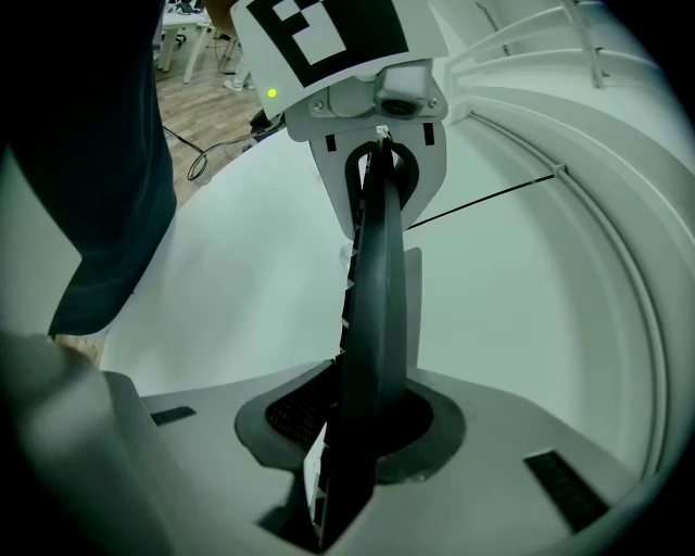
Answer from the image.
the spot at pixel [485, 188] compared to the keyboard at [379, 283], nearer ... keyboard at [379, 283]
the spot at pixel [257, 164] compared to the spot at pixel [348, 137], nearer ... spot at pixel [348, 137]
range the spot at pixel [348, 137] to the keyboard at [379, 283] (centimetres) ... 10.1
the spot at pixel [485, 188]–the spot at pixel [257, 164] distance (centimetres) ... 116.6
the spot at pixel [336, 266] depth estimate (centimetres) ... 54.7
